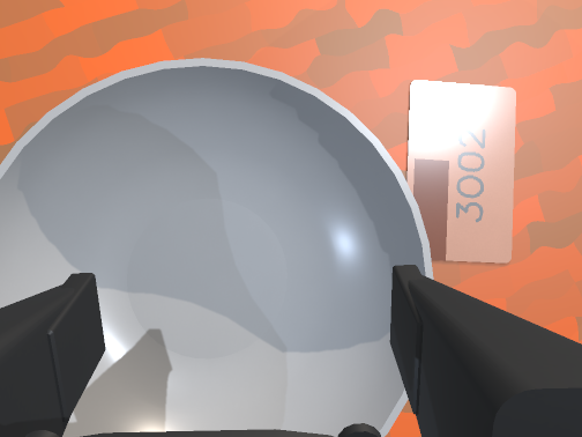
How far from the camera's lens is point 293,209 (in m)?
0.251

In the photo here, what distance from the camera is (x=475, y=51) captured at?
26.9 centimetres

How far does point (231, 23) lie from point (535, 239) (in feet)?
0.590

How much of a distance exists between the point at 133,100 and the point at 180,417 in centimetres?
13.4

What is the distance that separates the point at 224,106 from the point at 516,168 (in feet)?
0.484

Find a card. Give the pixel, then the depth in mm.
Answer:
(463,168), 268 mm

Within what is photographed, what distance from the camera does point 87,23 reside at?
243 mm

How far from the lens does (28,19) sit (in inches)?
9.43

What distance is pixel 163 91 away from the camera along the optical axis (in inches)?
8.41

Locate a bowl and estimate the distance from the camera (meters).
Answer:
[209,249], 0.248 meters

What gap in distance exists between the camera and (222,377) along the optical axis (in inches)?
9.77

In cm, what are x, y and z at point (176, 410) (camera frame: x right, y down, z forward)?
(-4.9, 8.2, 23.9)

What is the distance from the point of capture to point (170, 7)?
248 mm

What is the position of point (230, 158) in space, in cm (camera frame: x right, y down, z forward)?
(-2.7, -2.6, 24.3)

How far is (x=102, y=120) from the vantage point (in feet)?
0.698
